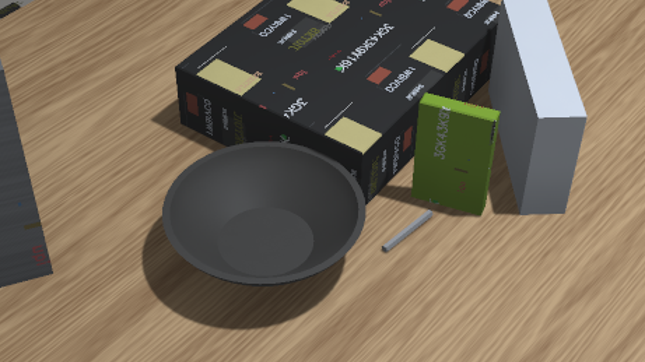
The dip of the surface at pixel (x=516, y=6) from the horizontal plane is 0°.
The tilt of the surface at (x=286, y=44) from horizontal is 0°.
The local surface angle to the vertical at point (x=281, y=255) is 90°.
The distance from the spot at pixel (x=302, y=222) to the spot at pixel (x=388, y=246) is 2 inches.
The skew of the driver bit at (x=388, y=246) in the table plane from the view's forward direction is 43°.
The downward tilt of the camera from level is 43°.
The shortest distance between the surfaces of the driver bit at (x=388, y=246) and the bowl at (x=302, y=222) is 1 inch.
